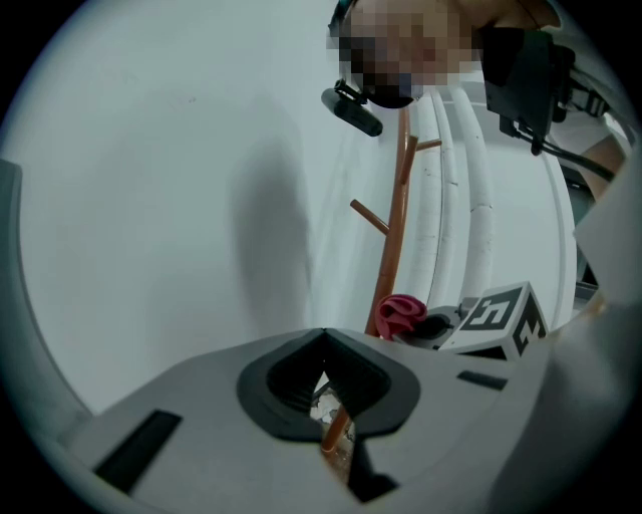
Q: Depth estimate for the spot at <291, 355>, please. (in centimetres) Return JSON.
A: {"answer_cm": 7.1}
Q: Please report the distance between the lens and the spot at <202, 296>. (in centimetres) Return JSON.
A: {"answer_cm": 20.7}
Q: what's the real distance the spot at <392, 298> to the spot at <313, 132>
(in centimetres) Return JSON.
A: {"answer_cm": 41.4}
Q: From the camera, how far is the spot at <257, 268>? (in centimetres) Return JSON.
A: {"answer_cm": 28.7}
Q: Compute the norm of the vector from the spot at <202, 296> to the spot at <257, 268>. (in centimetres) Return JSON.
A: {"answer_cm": 11.4}
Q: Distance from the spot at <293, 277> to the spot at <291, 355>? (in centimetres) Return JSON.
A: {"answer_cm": 30.9}
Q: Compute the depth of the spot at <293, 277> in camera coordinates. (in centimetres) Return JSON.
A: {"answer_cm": 37.6}
